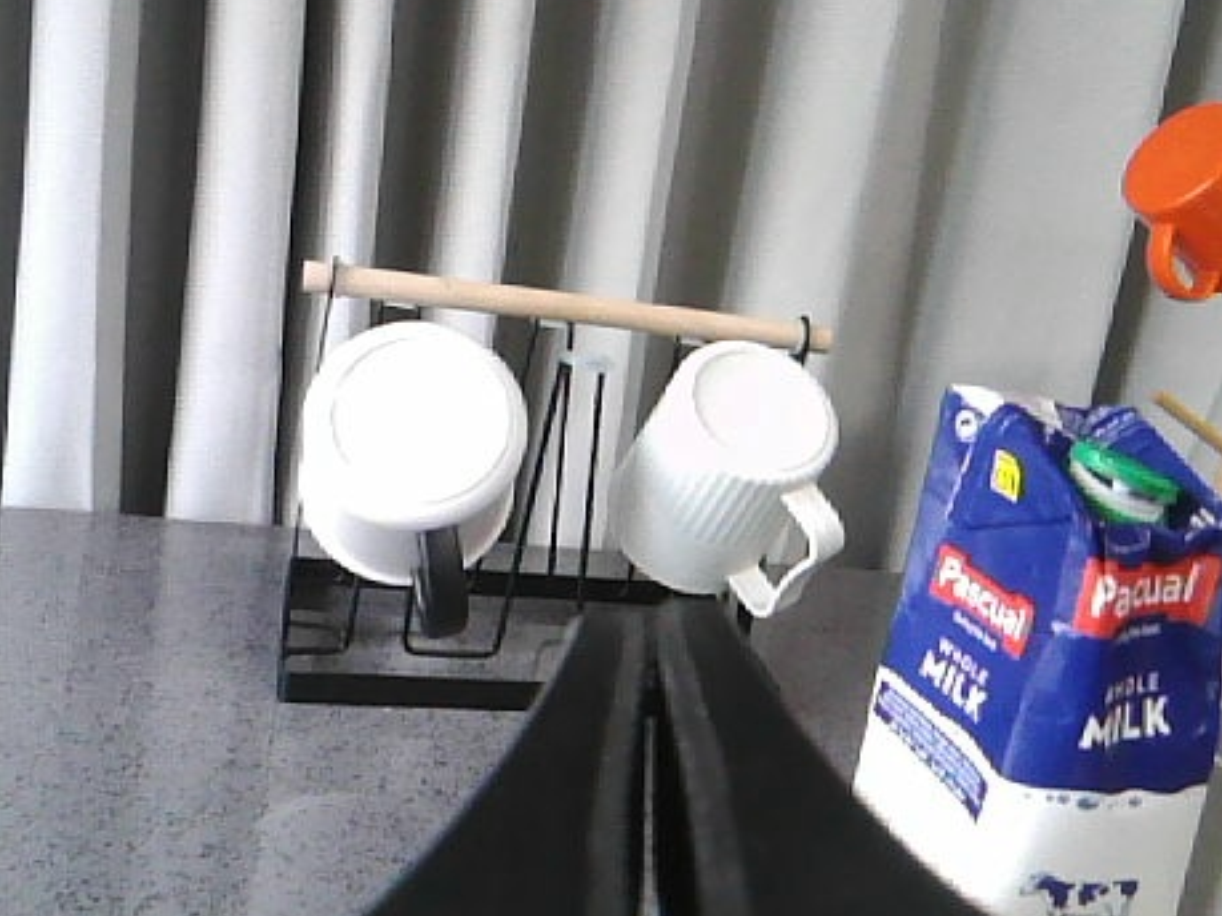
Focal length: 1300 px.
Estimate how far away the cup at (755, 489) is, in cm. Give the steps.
Physical size ≈ 9.9 cm
Edges: (645, 422), (843, 542)
Size in the image = √((843 - 645)² + (542 - 422)²) = 232 px
Distance = focal length · physical size / size in the image = 1300 · 9.9 / 232 = 55.5 cm
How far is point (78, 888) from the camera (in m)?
0.409
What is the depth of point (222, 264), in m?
0.678
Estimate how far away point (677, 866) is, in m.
0.087
